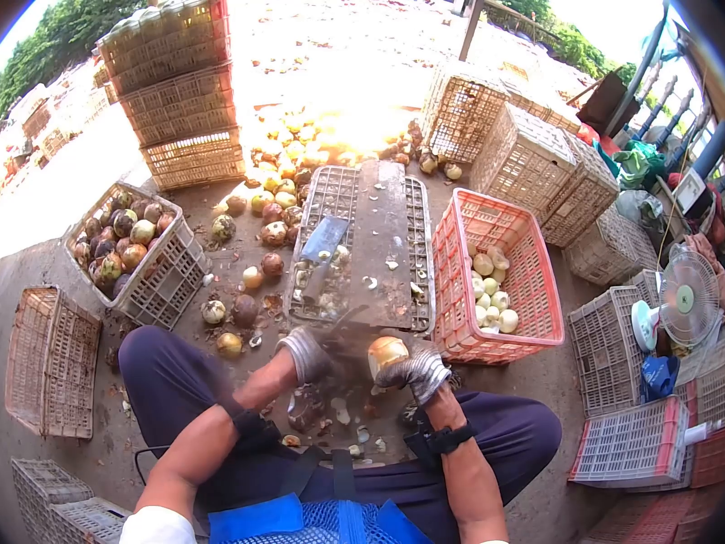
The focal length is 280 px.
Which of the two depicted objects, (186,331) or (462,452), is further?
(186,331)

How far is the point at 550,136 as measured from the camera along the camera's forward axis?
2.682 feet

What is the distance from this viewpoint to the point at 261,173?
1.06 metres

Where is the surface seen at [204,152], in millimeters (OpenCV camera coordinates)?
(-635, -500, 933)

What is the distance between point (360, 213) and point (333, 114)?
2.545 ft

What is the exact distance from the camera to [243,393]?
322 mm

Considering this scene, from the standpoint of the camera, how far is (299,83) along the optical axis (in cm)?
156.8

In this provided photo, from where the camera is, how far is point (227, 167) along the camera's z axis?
1018 millimetres

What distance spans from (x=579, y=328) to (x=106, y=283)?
169.2 cm

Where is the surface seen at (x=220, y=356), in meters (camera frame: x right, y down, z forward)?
(-0.404, 0.239, 0.698)

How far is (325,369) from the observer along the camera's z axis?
383 millimetres

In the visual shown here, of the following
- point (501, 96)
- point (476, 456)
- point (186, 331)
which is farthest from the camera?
point (501, 96)

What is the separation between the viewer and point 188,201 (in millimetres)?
1007

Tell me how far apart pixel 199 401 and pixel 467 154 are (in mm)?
1473

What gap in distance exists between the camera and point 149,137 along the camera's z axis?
29.75 inches

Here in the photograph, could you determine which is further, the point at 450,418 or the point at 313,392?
the point at 313,392

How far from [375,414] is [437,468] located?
40.3cm

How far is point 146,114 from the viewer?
2.160 ft

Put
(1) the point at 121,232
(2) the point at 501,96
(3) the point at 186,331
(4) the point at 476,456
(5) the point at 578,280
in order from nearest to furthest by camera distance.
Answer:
(4) the point at 476,456 → (1) the point at 121,232 → (3) the point at 186,331 → (2) the point at 501,96 → (5) the point at 578,280

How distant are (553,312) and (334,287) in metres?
0.65

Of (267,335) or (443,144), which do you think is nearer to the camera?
(267,335)

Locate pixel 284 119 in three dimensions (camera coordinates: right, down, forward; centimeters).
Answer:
(-34.8, -70.6, 110.8)

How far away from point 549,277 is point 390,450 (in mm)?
711
